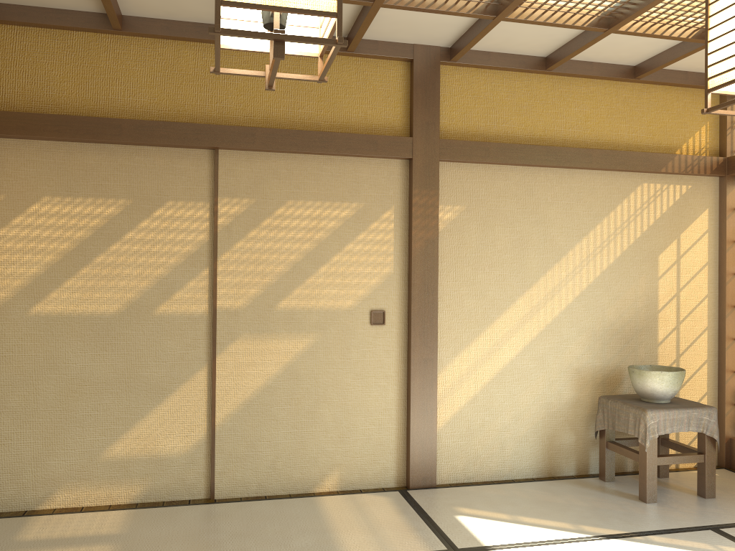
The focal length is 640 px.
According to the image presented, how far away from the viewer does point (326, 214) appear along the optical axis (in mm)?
4222

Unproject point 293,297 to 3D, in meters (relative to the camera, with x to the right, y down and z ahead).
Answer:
(-0.49, 0.14, 4.17)

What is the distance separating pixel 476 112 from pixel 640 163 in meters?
1.31

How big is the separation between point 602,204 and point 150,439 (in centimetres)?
353

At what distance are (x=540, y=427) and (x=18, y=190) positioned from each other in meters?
3.78

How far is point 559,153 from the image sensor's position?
4535mm

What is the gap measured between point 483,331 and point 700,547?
5.86 feet

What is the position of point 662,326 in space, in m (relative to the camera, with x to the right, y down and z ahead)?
(2.22, 0.39, 4.80)

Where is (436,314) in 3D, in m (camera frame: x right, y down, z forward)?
(0.46, 0.26, 4.31)

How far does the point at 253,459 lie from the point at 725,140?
4.19 m

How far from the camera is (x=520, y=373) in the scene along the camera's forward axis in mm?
4534

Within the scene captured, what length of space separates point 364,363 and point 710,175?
119 inches

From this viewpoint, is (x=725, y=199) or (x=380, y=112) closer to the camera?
(x=380, y=112)

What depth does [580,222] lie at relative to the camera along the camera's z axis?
4.65 meters

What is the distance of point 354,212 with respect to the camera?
4.27 metres

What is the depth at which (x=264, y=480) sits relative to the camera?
412 cm

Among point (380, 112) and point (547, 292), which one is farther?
point (547, 292)

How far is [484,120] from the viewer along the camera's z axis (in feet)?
14.7

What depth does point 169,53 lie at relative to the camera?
13.1 ft

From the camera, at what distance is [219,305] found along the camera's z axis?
4.06 metres

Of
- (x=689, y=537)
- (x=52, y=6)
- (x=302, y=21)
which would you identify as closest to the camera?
(x=302, y=21)

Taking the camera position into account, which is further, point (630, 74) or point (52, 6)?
point (630, 74)

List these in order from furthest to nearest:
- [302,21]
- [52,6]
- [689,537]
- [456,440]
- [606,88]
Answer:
1. [606,88]
2. [456,440]
3. [52,6]
4. [689,537]
5. [302,21]
